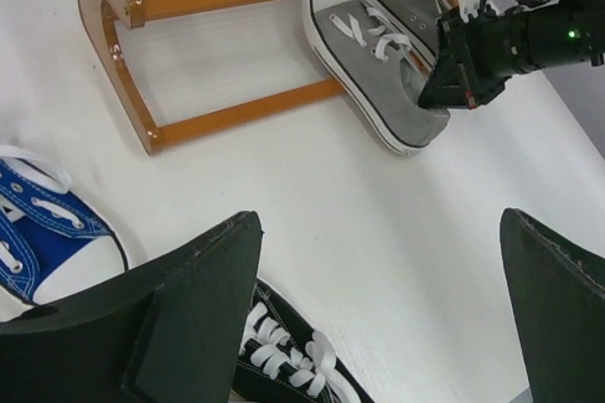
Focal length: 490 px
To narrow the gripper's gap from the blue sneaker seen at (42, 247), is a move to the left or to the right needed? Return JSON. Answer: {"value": "left"}
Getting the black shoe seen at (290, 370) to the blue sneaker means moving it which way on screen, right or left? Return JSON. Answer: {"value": "left"}
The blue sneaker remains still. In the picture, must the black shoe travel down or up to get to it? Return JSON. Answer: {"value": "up"}
